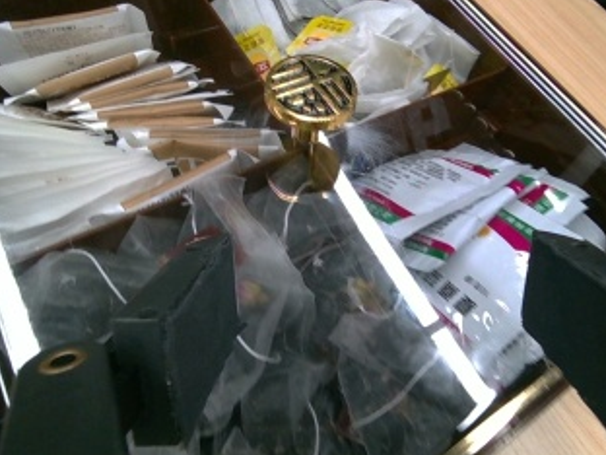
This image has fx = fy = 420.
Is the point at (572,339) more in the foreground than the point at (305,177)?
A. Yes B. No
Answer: A.
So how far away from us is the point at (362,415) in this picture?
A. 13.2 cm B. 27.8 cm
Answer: A.
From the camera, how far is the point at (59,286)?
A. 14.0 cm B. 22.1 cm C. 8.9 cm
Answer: A.
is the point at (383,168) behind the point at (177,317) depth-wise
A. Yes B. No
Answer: A.
